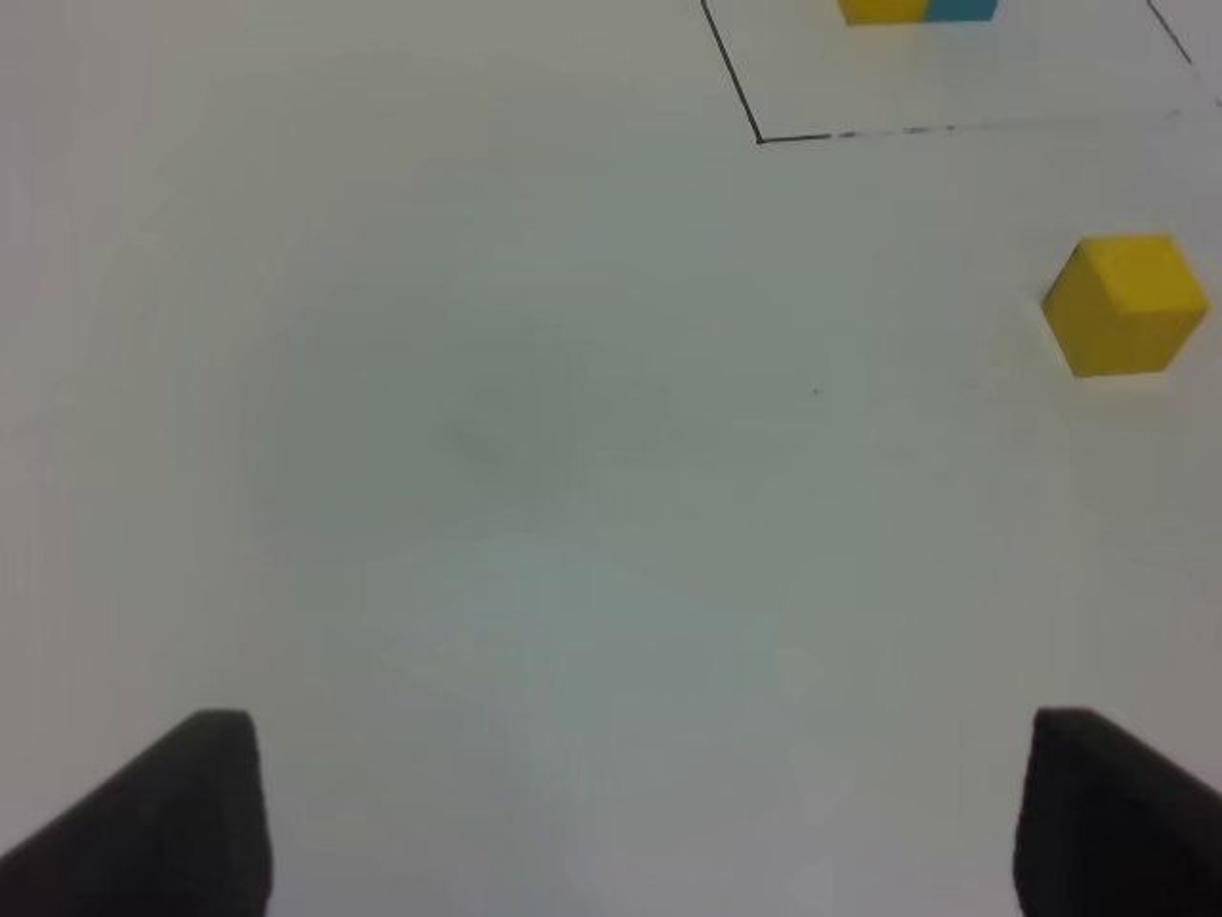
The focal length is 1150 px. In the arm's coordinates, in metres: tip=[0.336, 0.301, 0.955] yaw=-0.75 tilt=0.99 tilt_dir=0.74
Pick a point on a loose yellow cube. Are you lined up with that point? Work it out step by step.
Loose yellow cube: pixel (1125, 302)
Where the gripper would land, going straight down: below the image
Gap right in the image ≈ 0.210 m
Gap up in the image ≈ 0.245 m
Image right, in the arm's axes = (cos(yaw), sin(yaw)) = (cos(-0.75), sin(-0.75)) = (0.732, -0.682)
Image up, in the arm's axes = (-sin(yaw), cos(yaw)) = (0.682, 0.732)
Move = gap right × image right + gap up × image up = 0.210 × (0.732, -0.682) + 0.245 × (0.682, 0.732) = (0.321, 0.036) m
New position = tip + move = (0.336, 0.301) + (0.321, 0.036) = (0.657, 0.337) m
Distance to move = √(0.321² + 0.036²) = 0.323 m
Lined up (within 0.02 m)? 0.323 ≥ 0.02, so no
